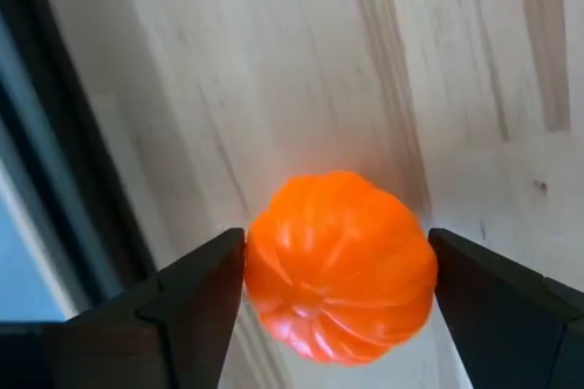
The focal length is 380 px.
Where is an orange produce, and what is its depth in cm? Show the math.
Location: (342, 266)
Endpoints: (266, 211), (414, 333)
Apparent size = √((414 − 266)² + (333 − 211)²) = 192 px
True size ≈ 4.7 cm
Distance = focal length × true size / apparent size = 380 × 4.7 / 192 = 9.3 cm
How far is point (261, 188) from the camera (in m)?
0.121
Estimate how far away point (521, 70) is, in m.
0.105
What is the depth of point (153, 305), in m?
0.062
